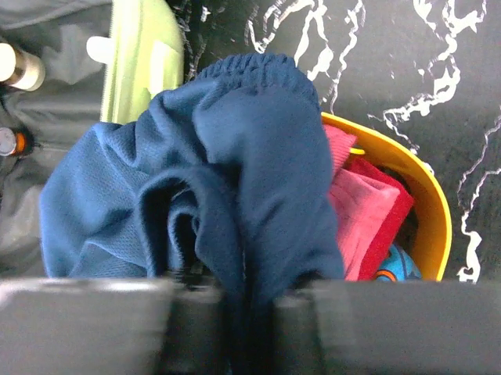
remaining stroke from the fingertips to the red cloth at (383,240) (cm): 0.7
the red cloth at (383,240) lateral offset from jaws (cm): right 7.5
